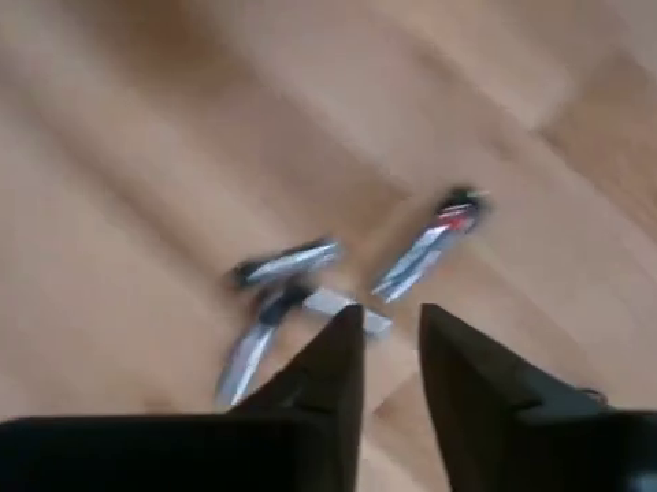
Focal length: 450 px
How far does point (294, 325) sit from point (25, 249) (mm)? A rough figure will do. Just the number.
132
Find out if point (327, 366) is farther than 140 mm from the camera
Nope
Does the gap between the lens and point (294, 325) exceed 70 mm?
Yep
